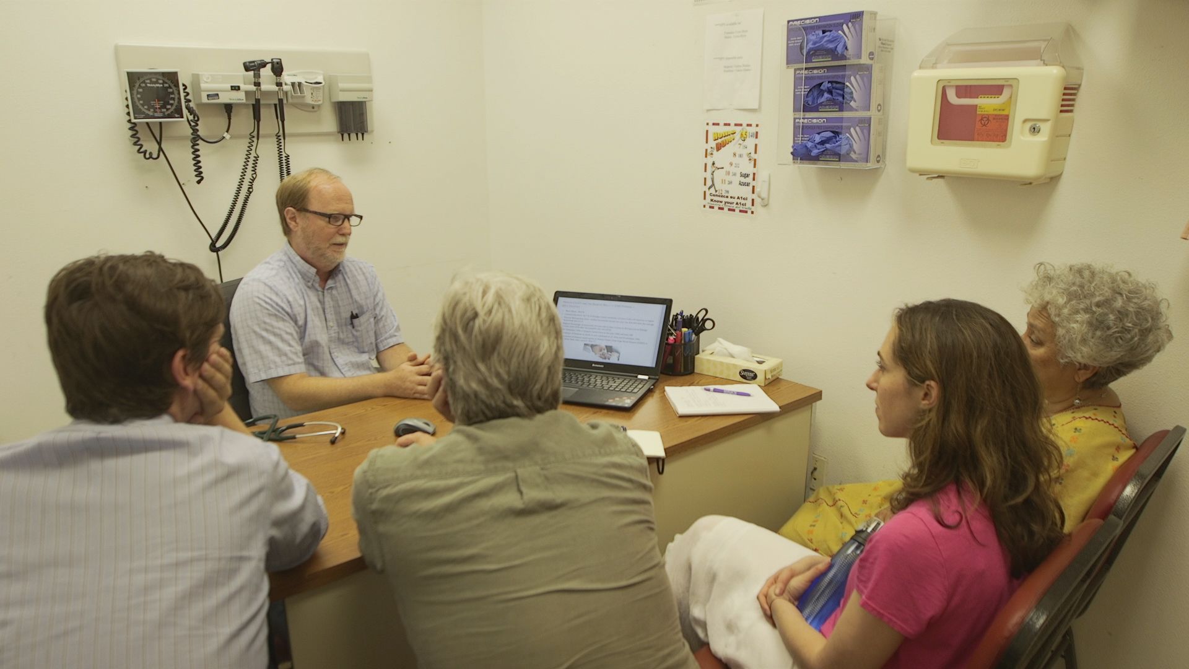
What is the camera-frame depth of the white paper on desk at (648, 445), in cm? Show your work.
Opposite edges: (627, 431), (665, 456)
Actual size across the view ≈ 11.4 cm
Size in pixels = sqrt((665 - 627)^2 + (456 - 431)^2) = 45 px
Focal length ≈ 810 px
Distance from the camera = focal length * actual size / size in pixels = 810 * 11.4 / 45 = 205.2 cm
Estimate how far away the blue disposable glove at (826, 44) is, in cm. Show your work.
Opposite edges: (805, 43), (847, 44)
Actual size across the view ≈ 11.1 cm
Size in pixels = sqrt((847 - 805)^2 + (44 - 43)^2) = 42 px
Distance from the camera = focal length * actual size / size in pixels = 810 * 11.1 / 42 = 214.1 cm
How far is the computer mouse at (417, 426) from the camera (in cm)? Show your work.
Opposite edges: (393, 430), (435, 426)
Actual size across the view ≈ 10.1 cm
Size in pixels = sqrt((435 - 393)^2 + (430 - 426)^2) = 42 px
Distance from the camera = focal length * actual size / size in pixels = 810 * 10.1 / 42 = 194.8 cm
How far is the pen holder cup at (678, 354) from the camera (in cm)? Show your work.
Opposite edges: (664, 352), (699, 352)
Actual size across the view ≈ 10.9 cm
Size in pixels = 699 - 664 = 35 px
Distance from the camera = focal length * actual size / size in pixels = 810 * 10.9 / 35 = 252.3 cm
